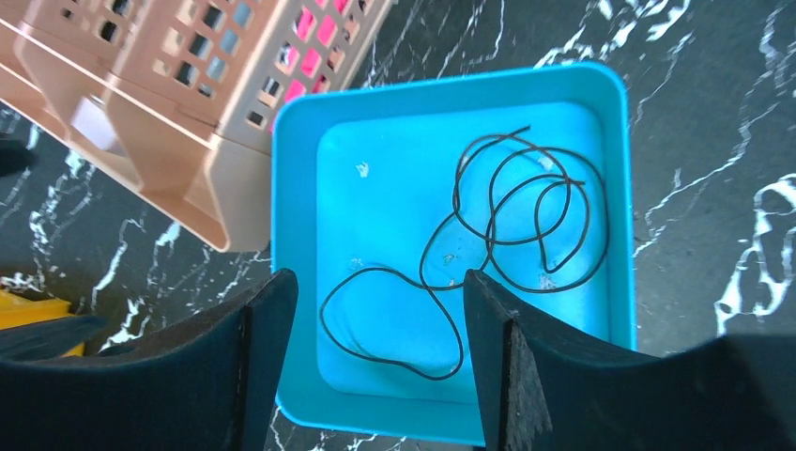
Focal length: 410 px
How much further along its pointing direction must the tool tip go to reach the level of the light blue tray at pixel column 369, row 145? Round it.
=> Around 14 cm forward.
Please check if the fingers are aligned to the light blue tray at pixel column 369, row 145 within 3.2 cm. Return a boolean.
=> False
